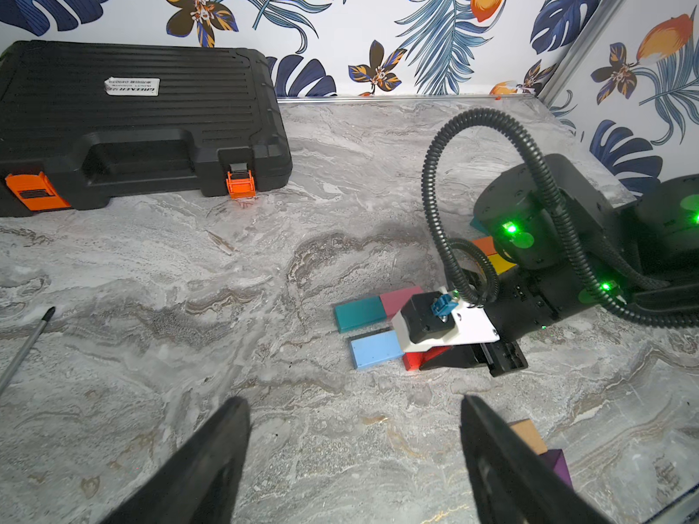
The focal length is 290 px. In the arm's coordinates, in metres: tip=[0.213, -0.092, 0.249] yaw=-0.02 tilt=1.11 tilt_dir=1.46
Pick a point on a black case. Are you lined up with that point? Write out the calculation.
Black case: at (110, 146)
Spot straight below the gripper: (311, 455)
Gap right in the image ≈ -0.280 m
Gap up in the image ≈ 0.297 m
Image right, in the arm's axes = (cos(yaw), sin(yaw)) = (cos(-0.02), sin(-0.02)) = (1.000, -0.020)
Image up, in the arm's axes = (-sin(yaw), cos(yaw)) = (0.020, 1.000)
Move = gap right * image right + gap up * image up = -0.280 * (1.000, -0.020) + 0.297 * (0.020, 1.000) = (-0.274, 0.303) m
Target = tip + move = (0.213, -0.092) + (-0.274, 0.303) = (-0.061, 0.211) m
Length of the move = sqrt((-0.274)^2 + 0.303^2) = 0.409 m
Lined up (within 0.02 m)? 0.409 >= 0.02, so no
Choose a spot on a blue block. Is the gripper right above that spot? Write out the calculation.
Blue block: at (358, 313)
Spot straight below the gripper: (311, 455)
Gap right in the image ≈ 0.044 m
Gap up in the image ≈ 0.135 m
Image right, in the arm's axes = (cos(yaw), sin(yaw)) = (cos(-0.02), sin(-0.02)) = (1.000, -0.020)
Image up, in the arm's axes = (-sin(yaw), cos(yaw)) = (0.020, 1.000)
Move = gap right * image right + gap up * image up = 0.044 * (1.000, -0.020) + 0.135 * (0.020, 1.000) = (0.047, 0.134) m
Target = tip + move = (0.213, -0.092) + (0.047, 0.134) = (0.260, 0.042) m
Length of the move = sqrt(0.047^2 + 0.134^2) = 0.142 m
Lined up (within 0.02 m)? 0.142 >= 0.02, so no
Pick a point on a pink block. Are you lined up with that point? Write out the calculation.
Pink block: at (392, 299)
Spot straight below the gripper: (311, 455)
Gap right in the image ≈ 0.090 m
Gap up in the image ≈ 0.157 m
Image right, in the arm's axes = (cos(yaw), sin(yaw)) = (cos(-0.02), sin(-0.02)) = (1.000, -0.020)
Image up, in the arm's axes = (-sin(yaw), cos(yaw)) = (0.020, 1.000)
Move = gap right * image right + gap up * image up = 0.090 * (1.000, -0.020) + 0.157 * (0.020, 1.000) = (0.093, 0.155) m
Target = tip + move = (0.213, -0.092) + (0.093, 0.155) = (0.306, 0.063) m
Length of the move = sqrt(0.093^2 + 0.155^2) = 0.181 m
Lined up (within 0.02 m)? 0.181 >= 0.02, so no
